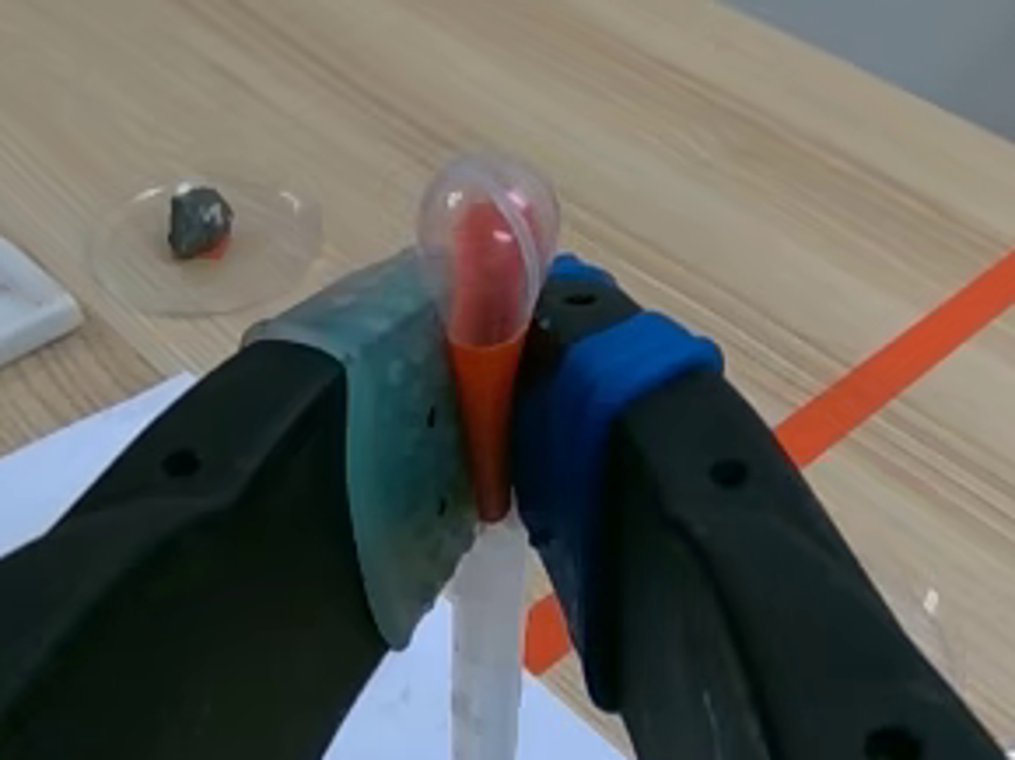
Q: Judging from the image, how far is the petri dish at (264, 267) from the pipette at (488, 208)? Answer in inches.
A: About 18.4 in apart.
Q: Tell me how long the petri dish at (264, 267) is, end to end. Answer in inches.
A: I'd put the petri dish at (264, 267) at 3.5 in.
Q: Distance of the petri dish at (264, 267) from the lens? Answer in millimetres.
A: Close to 546 mm.
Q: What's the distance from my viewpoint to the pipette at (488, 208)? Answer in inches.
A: Its depth is about 3.9 in.
